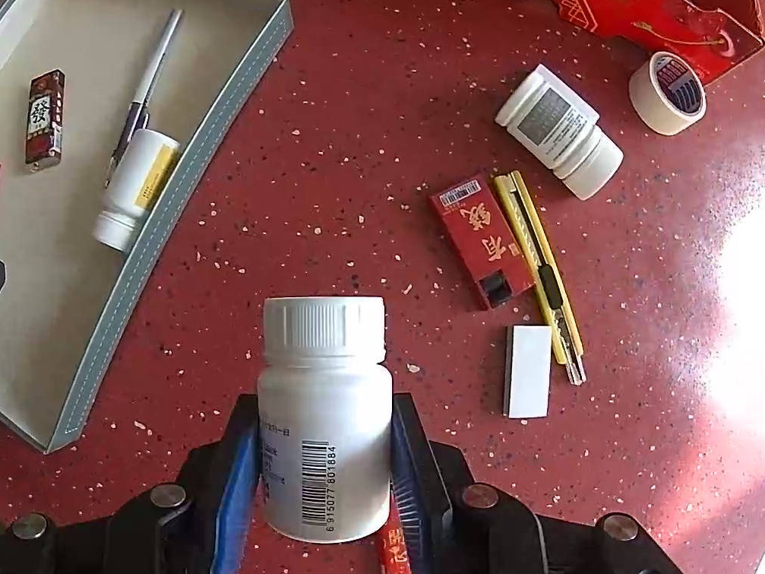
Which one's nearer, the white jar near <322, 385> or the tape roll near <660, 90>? white jar
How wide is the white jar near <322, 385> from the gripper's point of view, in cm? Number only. 3.0
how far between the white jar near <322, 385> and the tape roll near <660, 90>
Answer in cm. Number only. 29.3
